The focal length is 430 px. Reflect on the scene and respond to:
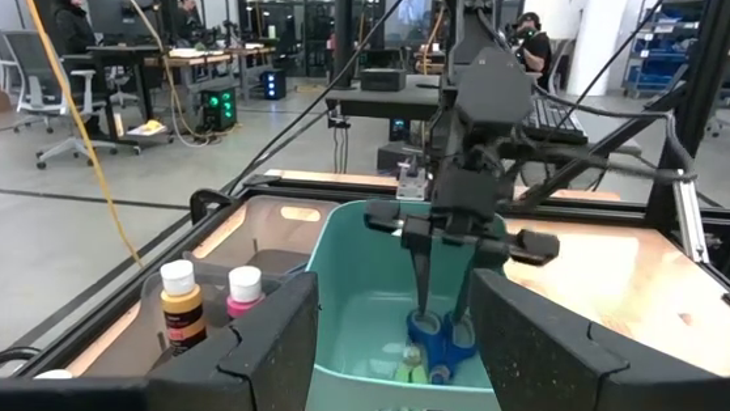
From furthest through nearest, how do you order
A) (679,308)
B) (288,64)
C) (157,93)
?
1. (288,64)
2. (157,93)
3. (679,308)

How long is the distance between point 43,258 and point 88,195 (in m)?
0.900

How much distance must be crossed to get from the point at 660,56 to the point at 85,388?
21.147 feet

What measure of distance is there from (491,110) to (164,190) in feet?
10.375

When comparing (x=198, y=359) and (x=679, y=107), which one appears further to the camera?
(x=679, y=107)

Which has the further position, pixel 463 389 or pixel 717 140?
pixel 717 140

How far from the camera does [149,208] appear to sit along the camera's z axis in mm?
2767

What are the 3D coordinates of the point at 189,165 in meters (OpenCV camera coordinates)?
(-1.520, -0.344, 3.605)

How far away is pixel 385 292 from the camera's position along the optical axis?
0.506m

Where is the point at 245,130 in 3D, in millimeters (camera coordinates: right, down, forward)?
(-1365, -855, 4786)

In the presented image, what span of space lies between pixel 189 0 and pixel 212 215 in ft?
15.811

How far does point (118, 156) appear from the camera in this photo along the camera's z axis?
3.793 metres

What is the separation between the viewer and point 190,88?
4476mm

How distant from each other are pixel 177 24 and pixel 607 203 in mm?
4714

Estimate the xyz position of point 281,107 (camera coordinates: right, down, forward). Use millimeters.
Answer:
(-1095, -1278, 5545)

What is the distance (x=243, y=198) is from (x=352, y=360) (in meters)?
0.442

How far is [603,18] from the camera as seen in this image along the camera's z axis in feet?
16.852

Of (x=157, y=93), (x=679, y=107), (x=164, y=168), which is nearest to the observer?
(x=679, y=107)

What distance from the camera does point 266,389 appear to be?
0.063 m

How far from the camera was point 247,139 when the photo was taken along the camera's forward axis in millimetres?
4422

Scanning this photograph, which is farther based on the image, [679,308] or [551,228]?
[551,228]

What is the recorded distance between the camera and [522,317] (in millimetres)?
79

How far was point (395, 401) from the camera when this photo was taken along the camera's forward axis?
0.242 meters
